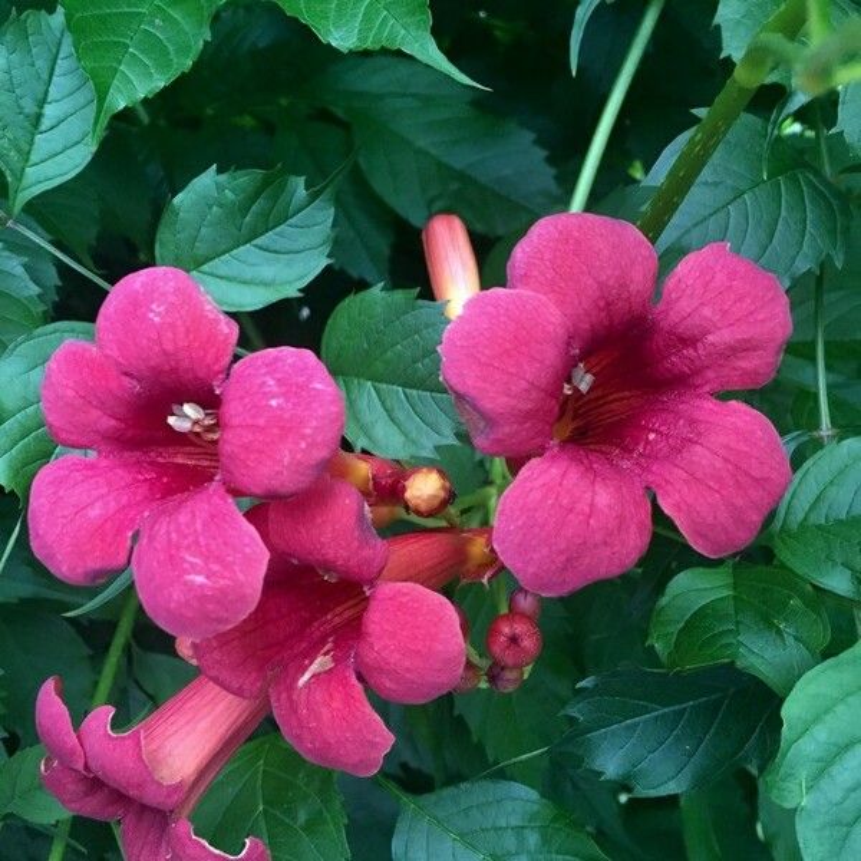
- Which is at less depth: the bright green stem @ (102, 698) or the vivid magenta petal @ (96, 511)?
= vivid magenta petal
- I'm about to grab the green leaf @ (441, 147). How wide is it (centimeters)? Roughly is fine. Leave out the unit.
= 3
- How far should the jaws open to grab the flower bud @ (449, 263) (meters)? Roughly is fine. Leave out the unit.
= 0.01
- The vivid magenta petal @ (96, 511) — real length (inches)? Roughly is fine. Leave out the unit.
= 1
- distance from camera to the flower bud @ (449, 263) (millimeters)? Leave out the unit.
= 374
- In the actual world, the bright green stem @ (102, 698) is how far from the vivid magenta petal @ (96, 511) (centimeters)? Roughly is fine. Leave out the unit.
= 9
